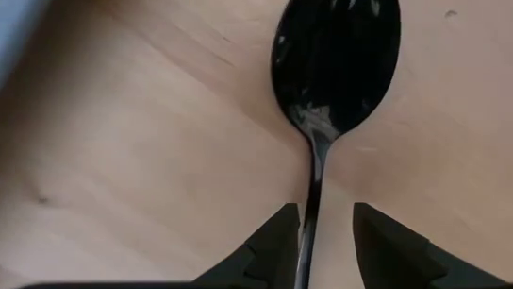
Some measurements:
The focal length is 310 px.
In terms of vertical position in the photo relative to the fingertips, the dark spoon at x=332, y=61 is further up.
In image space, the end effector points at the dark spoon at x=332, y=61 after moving up.
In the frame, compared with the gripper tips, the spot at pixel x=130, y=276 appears lower.
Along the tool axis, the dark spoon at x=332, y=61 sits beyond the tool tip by 8 mm.
